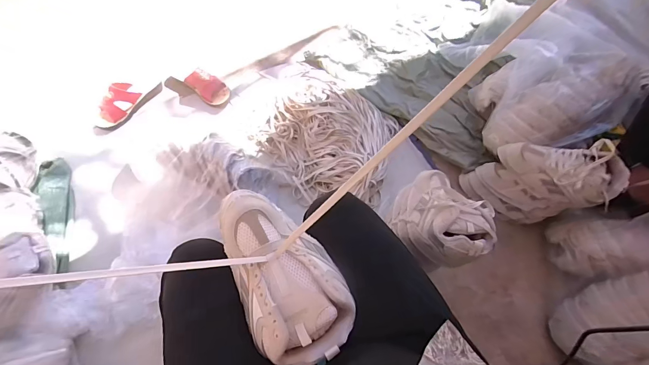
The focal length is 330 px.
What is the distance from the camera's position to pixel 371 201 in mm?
924

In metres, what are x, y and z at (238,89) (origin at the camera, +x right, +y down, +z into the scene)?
(-0.280, -0.302, 1.090)

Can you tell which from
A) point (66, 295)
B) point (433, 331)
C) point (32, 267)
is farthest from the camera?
point (66, 295)

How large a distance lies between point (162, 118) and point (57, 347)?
61.8 centimetres

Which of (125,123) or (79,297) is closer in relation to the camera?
(79,297)

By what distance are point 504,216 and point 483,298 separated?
0.769 feet

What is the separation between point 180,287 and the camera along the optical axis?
16.55 inches

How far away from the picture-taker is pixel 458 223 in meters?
0.569

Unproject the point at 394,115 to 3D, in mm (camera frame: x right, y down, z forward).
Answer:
(224, -213, 1067)

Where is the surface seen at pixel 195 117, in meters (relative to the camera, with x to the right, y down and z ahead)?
(-0.393, -0.197, 1.016)

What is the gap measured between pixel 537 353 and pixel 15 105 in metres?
1.576

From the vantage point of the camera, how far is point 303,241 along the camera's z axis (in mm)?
443

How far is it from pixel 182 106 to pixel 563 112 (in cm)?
109.8

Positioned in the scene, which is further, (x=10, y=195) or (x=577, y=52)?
(x=577, y=52)

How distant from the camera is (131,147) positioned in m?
0.960

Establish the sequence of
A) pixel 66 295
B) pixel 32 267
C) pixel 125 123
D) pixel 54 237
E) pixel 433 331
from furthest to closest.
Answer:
pixel 125 123
pixel 54 237
pixel 66 295
pixel 32 267
pixel 433 331

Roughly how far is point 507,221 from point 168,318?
0.864m

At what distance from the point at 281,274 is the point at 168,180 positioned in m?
0.542

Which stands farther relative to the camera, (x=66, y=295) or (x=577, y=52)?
(x=577, y=52)

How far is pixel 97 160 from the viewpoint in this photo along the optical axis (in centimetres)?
94.5

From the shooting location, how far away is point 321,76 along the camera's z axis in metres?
1.064

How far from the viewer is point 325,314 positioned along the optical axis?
0.374 m

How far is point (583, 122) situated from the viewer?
3.133ft
